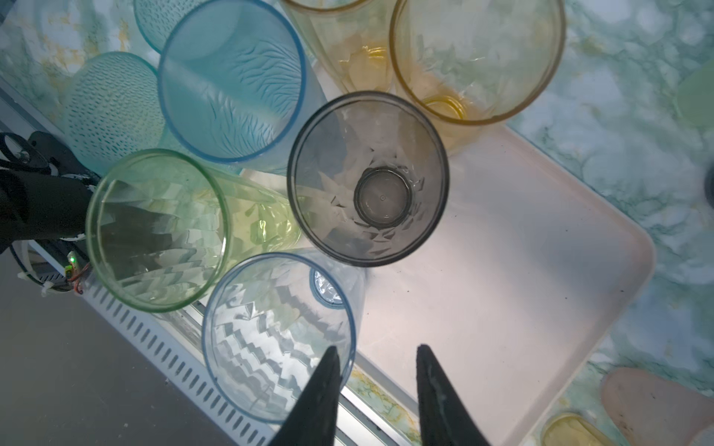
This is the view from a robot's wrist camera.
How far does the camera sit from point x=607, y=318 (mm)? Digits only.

249

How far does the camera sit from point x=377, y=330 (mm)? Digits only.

267

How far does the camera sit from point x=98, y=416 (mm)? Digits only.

287

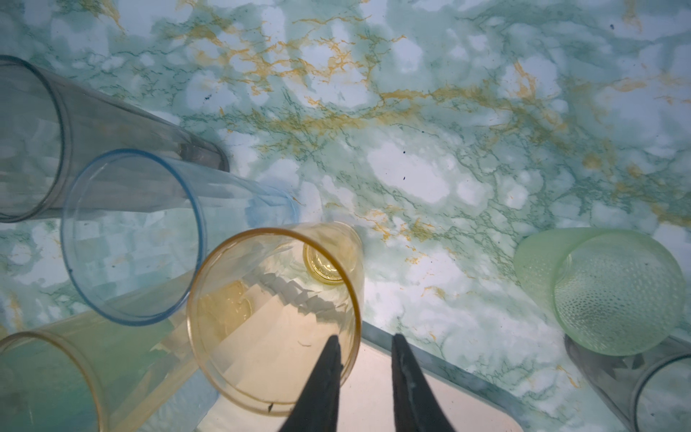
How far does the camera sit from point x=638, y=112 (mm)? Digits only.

217

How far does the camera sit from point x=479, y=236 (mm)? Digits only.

236

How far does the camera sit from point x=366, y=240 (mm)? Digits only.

250

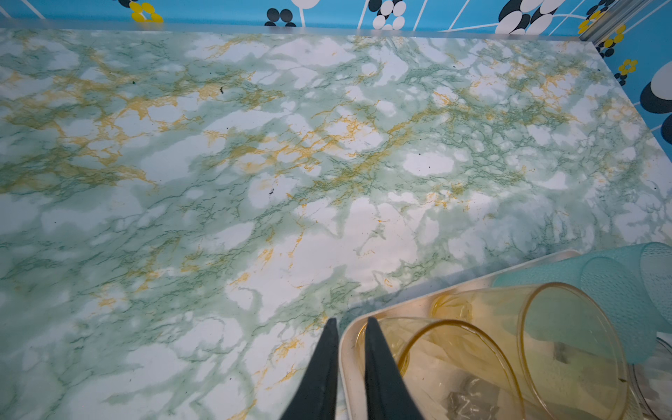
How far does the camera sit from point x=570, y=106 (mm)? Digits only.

480

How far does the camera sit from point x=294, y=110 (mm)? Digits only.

344

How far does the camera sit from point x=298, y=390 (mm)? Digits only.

62

